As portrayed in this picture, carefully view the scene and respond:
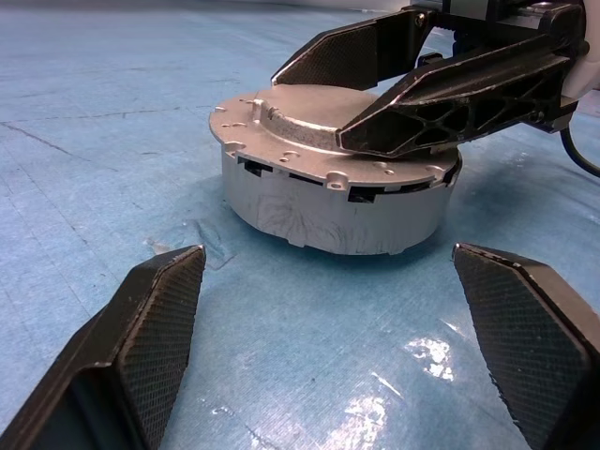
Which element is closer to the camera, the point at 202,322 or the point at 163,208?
the point at 202,322

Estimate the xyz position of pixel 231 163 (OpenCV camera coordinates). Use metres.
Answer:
(-0.022, -0.021, 0.118)

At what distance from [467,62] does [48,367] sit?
0.441 ft

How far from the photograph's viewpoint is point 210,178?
0.16m

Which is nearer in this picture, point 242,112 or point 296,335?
point 296,335

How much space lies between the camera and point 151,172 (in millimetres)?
161

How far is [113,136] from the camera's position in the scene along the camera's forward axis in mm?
184

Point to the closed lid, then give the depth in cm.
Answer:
[319,127], 11.2 cm

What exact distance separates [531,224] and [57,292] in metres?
0.19

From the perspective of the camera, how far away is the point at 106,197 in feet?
0.47

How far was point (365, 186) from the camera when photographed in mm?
102

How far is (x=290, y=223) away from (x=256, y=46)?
0.34 m

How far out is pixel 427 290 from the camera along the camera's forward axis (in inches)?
4.90

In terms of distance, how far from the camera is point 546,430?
0.07 metres

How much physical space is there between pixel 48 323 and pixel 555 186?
24.2 cm

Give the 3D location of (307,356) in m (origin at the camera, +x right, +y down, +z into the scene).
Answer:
(0.002, 0.034, 0.099)

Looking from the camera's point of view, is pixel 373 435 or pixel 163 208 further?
pixel 163 208

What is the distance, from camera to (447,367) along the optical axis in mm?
102
